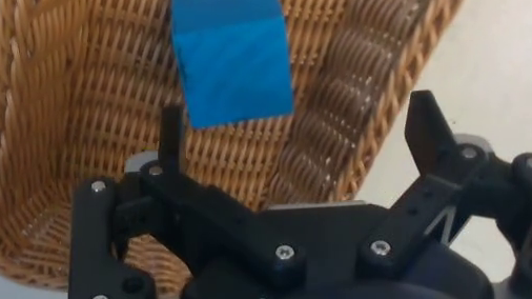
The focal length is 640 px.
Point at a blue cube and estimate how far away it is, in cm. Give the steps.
Position in the image: (229, 33)
Edges: (177, 60), (286, 42)
Size in pixels = sqrt((286 - 177)^2 + (60 - 42)^2) = 110 px
Physical size: about 4.8 cm
Depth = focal length * physical size / size in pixels = 640 * 4.8 / 110 = 27.9 cm
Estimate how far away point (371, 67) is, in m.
0.308
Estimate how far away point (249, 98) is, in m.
0.291
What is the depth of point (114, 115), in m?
0.355
